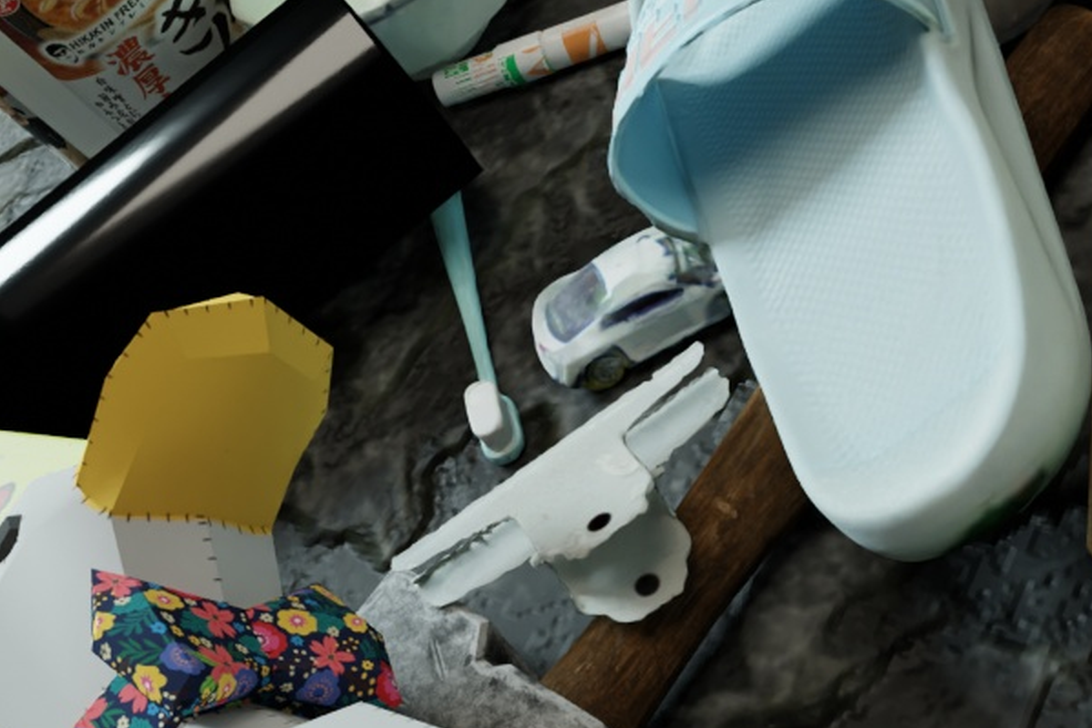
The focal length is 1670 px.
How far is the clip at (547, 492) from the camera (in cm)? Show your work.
Endpoints: (423, 601), (730, 383)
True size ≈ 9.6 cm
Size in the image = √((730 - 423)² + (601 - 383)²) = 377 px
Distance = focal length · true size / size in the image = 1670 · 9.6 / 377 = 42.5 cm
